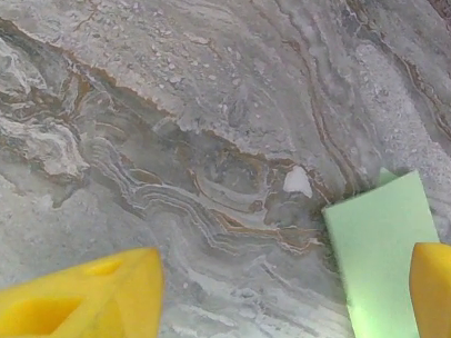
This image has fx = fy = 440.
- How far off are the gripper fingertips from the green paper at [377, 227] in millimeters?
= 206
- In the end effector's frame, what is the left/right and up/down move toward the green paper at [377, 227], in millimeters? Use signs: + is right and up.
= [62, -123]
